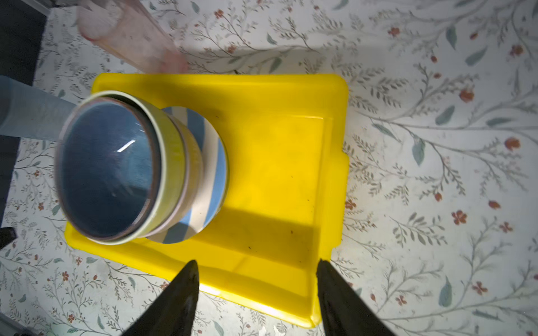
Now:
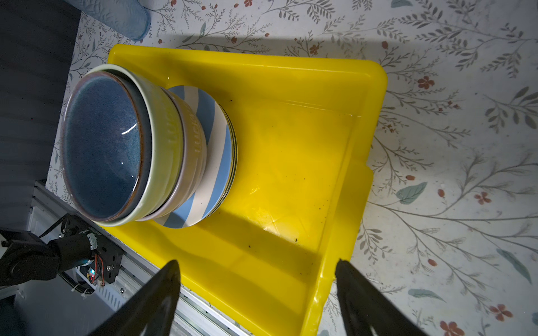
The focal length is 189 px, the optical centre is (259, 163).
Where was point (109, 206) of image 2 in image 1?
moved
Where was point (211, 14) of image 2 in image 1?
hidden
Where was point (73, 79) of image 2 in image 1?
[20, 177]
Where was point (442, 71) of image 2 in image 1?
[360, 196]
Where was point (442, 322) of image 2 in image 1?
out of view
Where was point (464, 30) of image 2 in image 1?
[370, 165]
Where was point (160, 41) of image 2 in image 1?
hidden
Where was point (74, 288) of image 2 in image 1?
out of view
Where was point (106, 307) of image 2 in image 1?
out of view
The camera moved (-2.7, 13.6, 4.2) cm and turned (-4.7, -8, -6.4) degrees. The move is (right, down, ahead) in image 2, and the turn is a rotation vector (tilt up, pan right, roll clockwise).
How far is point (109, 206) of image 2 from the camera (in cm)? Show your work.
In image 1: it moved, so can't triangulate
Estimated depth ~ 20.7 cm
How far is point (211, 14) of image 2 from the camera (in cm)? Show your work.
In image 1: hidden, so can't triangulate
Estimated depth ~ 33.5 cm
